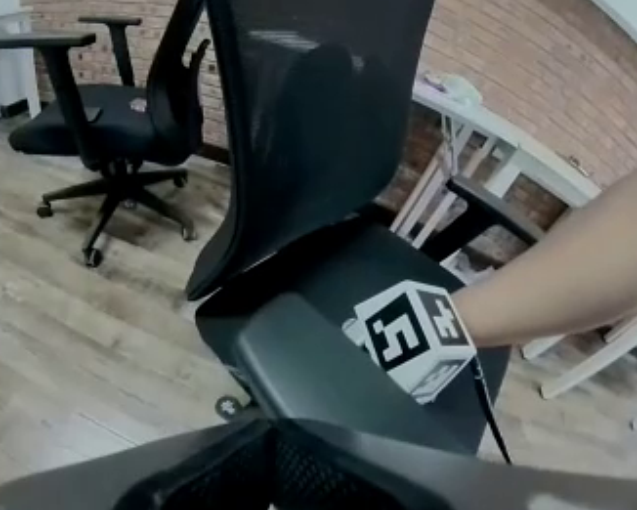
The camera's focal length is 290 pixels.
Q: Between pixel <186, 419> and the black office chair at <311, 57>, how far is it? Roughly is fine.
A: 798 mm
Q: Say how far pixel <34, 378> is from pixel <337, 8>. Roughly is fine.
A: 1011 mm
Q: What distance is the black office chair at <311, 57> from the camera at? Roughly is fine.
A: 286 mm
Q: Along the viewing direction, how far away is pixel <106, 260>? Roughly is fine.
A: 864 mm
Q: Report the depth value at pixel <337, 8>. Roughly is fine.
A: 283 mm
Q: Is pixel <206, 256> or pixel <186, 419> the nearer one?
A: pixel <206, 256>
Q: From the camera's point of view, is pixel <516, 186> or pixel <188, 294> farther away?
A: pixel <516, 186>
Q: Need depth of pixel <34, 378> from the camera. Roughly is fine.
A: 521 mm
